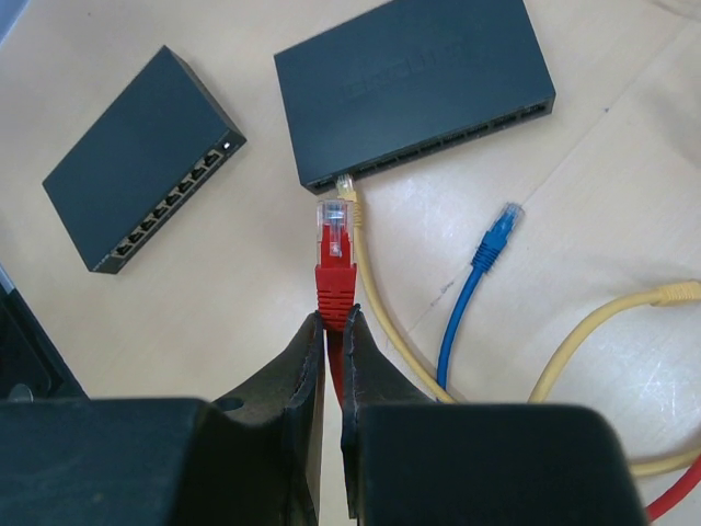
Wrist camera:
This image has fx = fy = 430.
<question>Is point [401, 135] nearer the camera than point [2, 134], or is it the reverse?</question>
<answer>point [401, 135]</answer>
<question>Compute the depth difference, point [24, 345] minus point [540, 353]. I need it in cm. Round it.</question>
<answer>13</answer>
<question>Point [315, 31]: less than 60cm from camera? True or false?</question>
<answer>True</answer>
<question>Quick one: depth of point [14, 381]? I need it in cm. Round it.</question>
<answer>37</answer>
